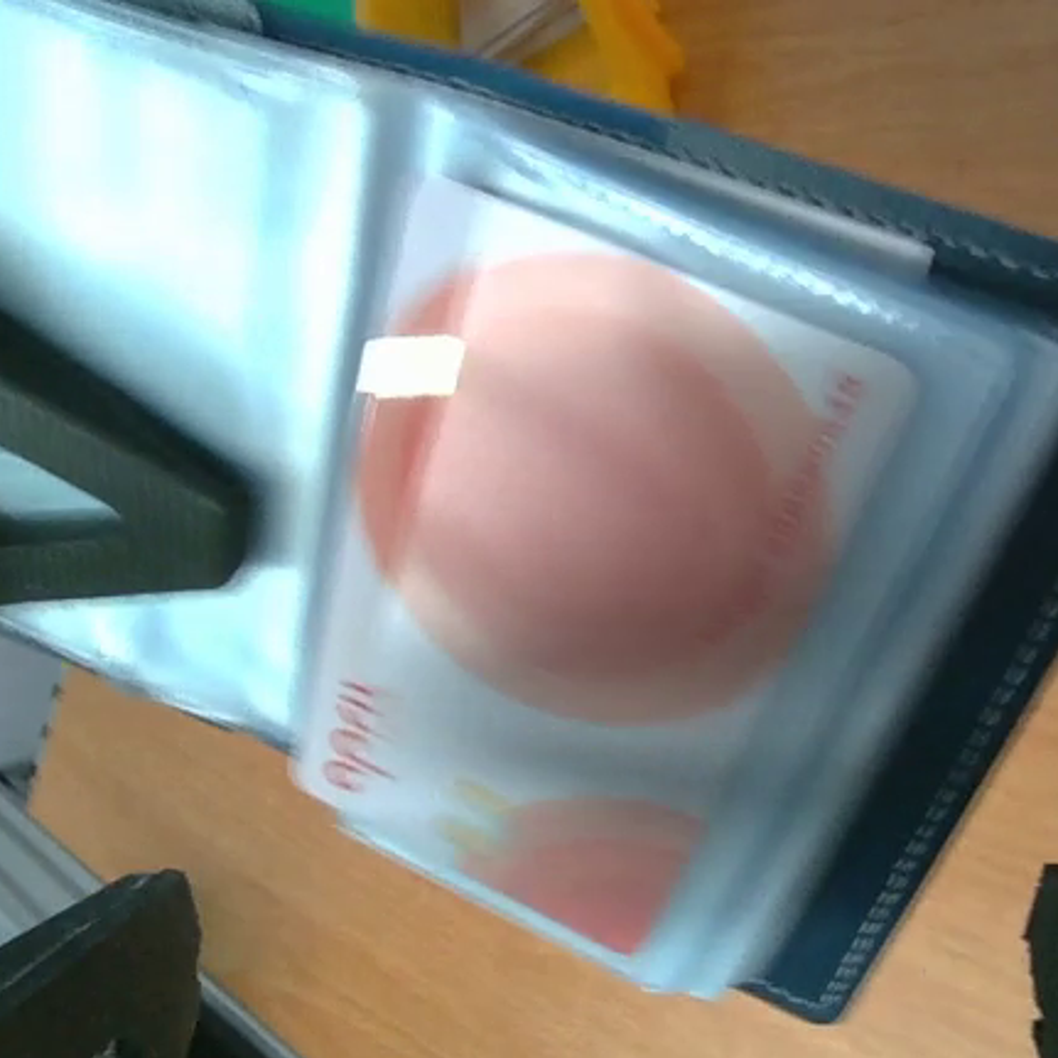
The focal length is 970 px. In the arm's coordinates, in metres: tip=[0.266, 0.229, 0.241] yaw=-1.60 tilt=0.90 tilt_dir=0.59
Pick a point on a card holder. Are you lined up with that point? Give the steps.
Card holder: pixel (1054, 492)
Where the gripper would land if it went straight down: (723, 908)
Offset right in the image ≈ 0.043 m
Offset up in the image ≈ 0.040 m
Image right, in the arm's axes = (cos(yaw), sin(yaw)) = (cos(-1.60), sin(-1.60)) = (-0.029, -1.000)
Image up, in the arm's axes = (-sin(yaw), cos(yaw)) = (1.000, -0.029)
Move = offset right × image right + offset up × image up = 0.043 × (-0.029, -1.000) + 0.040 × (1.000, -0.029) = (0.039, -0.044) m
Goal = tip + move = (0.266, 0.229) + (0.039, -0.044) = (0.305, 0.185) m
Distance to move = √(0.039² + (-0.044)²) = 0.059 m
Lined up (within 0.02 m)? 0.059 ≥ 0.02, so no
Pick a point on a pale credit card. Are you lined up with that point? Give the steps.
Pale credit card: pixel (563, 529)
Where the gripper would land if it went straight down: (723, 908)
Offset right in the image ≈ -0.002 m
Offset up in the image ≈ 0.040 m
Image right, in the arm's axes = (cos(yaw), sin(yaw)) = (cos(-1.60), sin(-1.60)) = (-0.029, -1.000)
Image up, in the arm's axes = (-sin(yaw), cos(yaw)) = (1.000, -0.029)
Move = offset right × image right + offset up × image up = -0.002 × (-0.029, -1.000) + 0.040 × (1.000, -0.029) = (0.040, 0.001) m
Goal = tip + move = (0.266, 0.229) + (0.040, 0.001) = (0.306, 0.230) m
Distance to move = √(0.040² + 0.001²) = 0.040 m
Lined up (within 0.02 m)? 0.040 ≥ 0.02, so no
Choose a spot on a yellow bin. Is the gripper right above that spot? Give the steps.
Yellow bin: pixel (617, 35)
Where the gripper would land if it went straight down: (723, 908)
Offset right in the image ≈ -0.115 m
Offset up in the image ≈ 0.292 m
Image right, in the arm's axes = (cos(yaw), sin(yaw)) = (cos(-1.60), sin(-1.60)) = (-0.029, -1.000)
Image up, in the arm's axes = (-sin(yaw), cos(yaw)) = (1.000, -0.029)
Move = offset right × image right + offset up × image up = -0.115 × (-0.029, -1.000) + 0.292 × (1.000, -0.029) = (0.295, 0.107) m
Goal = tip + move = (0.266, 0.229) + (0.295, 0.107) = (0.561, 0.336) m
Distance to move = √(0.295² + 0.107²) = 0.314 m
Lined up (within 0.02 m)? 0.314 ≥ 0.02, so no
